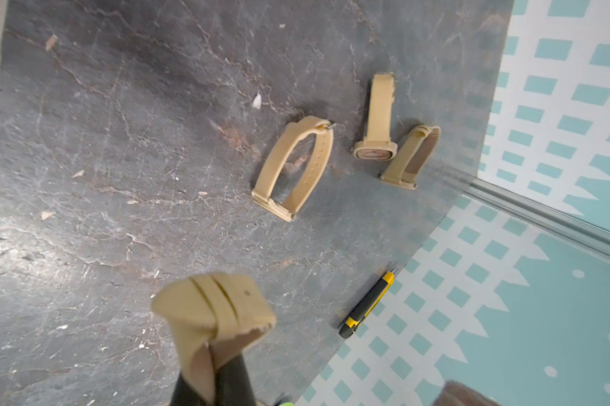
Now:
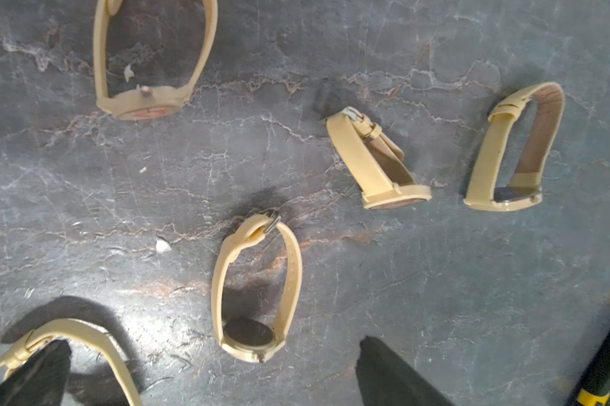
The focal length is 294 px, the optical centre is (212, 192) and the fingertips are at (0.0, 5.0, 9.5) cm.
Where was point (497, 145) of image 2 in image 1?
[412, 148]
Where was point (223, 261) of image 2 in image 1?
[293, 137]
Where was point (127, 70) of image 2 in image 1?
out of view
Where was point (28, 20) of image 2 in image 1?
out of view
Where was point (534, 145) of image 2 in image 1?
[417, 159]
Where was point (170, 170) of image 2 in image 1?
[294, 41]
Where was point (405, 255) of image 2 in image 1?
[343, 196]
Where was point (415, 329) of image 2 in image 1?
[321, 250]
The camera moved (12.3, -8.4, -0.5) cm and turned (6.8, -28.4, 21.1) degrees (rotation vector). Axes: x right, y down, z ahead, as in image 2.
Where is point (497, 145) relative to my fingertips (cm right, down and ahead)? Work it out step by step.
In image 1: (412, 148)
Lens distortion: small
With the camera's turn undone = (412, 148) rotated by (-6.8, 28.4, -21.1) degrees = (696, 12)
Shift in x = 696 - 497 = 199 px
Pixels from centre = 696 - 212 = 484 px
Depth = (focal length * move right - pixels from centre * move ahead) / shift = (294 * 12.3 - 484 * (-0.5)) / 199 = (3616.2 - (-242)) / 199 = 3858.2 / 199 = 19.4 cm
Right of the camera ≈ 18.8 cm
Down from the camera ≈ -2.9 cm
Offset = (right, down, depth) - fingertips = (18.8, -2.9, 19.4) - (0.0, 5.0, 9.5) = (18.8, -7.9, 9.9) cm
Between the fingers? no
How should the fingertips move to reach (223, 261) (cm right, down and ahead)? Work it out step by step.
In image 1: (293, 137)
Lens distortion: small
With the camera's turn undone = (293, 137) rotated by (-6.8, 28.4, -21.1) degrees = (454, 98)
Shift in x = 454 - 223 = 231 px
Pixels from centre = 454 - 212 = 242 px
Depth = (focal length * move right - pixels from centre * move ahead) / shift = (294 * 12.3 - 242 * (-0.5)) / 231 = (3616.2 - (-121)) / 231 = 3737.2 / 231 = 16.2 cm
Right of the camera ≈ 0.6 cm
Down from the camera ≈ 3.6 cm
Offset = (right, down, depth) - fingertips = (0.6, 3.6, 16.2) - (0.0, 5.0, 9.5) = (0.6, -1.4, 6.7) cm
Between the fingers? no
